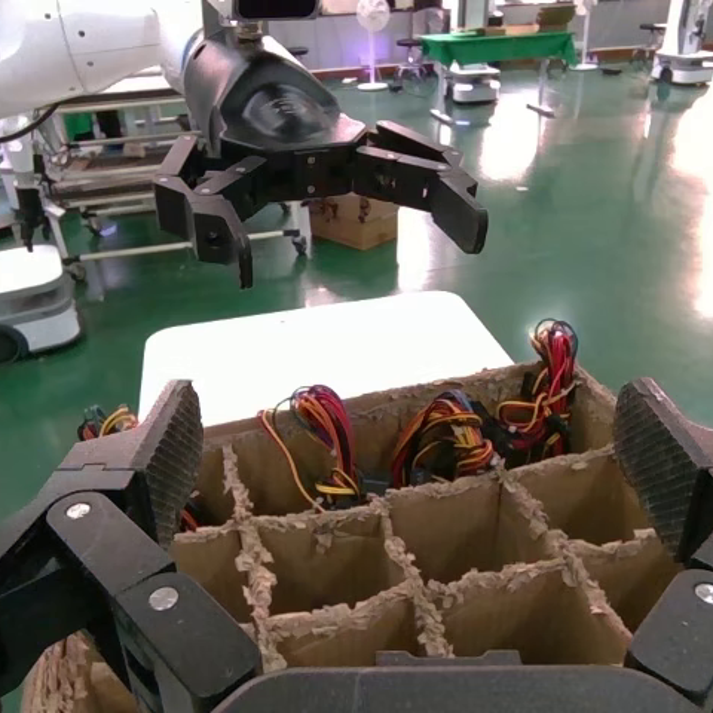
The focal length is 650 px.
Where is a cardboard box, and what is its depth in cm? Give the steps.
Position in the image: (351, 219)
Endpoints: (311, 222), (397, 222)
Size in pixels = 397 - 311 = 86 px
Actual size: about 47.8 cm
Depth = focal length * actual size / size in pixels = 650 * 47.8 / 86 = 361.3 cm
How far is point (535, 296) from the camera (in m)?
2.794
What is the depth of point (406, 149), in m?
0.334
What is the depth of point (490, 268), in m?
3.044
